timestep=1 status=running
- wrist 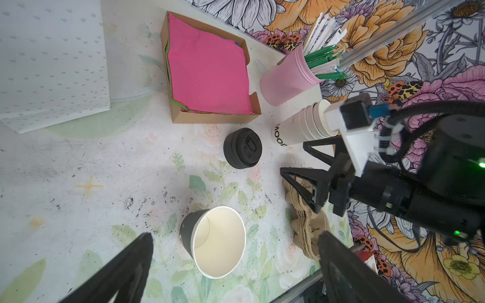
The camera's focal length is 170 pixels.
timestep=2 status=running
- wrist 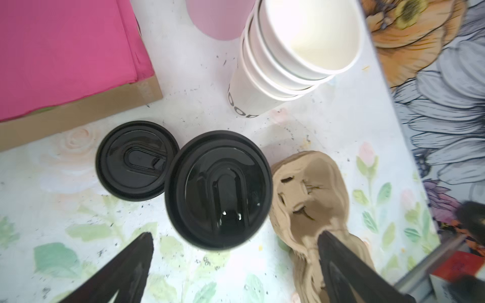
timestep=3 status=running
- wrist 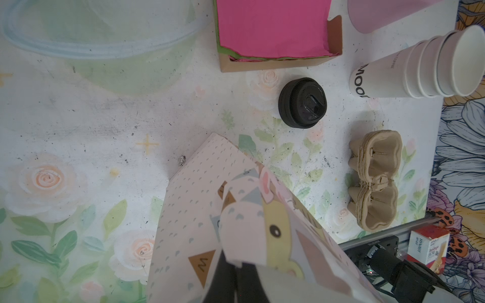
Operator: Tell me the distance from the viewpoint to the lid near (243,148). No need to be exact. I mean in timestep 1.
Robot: ~390 mm
